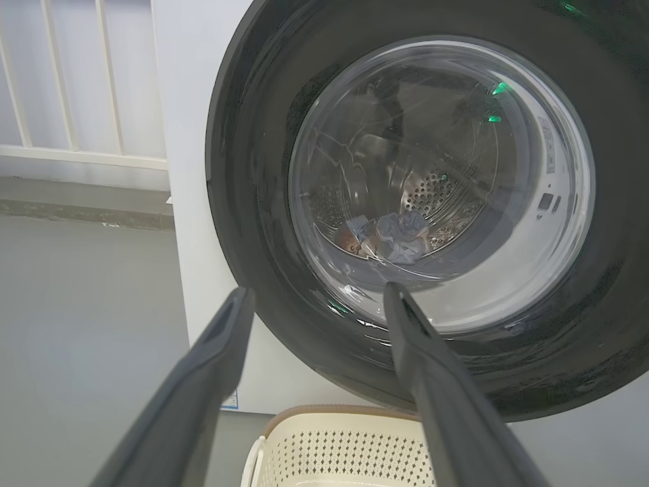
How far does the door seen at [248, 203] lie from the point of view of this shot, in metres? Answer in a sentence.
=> The distance from the camera to the door seen at [248, 203] is 0.381 meters.
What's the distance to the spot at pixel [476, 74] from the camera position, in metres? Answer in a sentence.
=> Relative to the camera, the spot at pixel [476, 74] sits at a depth of 0.345 meters.
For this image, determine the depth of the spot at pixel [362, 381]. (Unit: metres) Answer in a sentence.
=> The range from the camera to the spot at pixel [362, 381] is 0.396 meters.
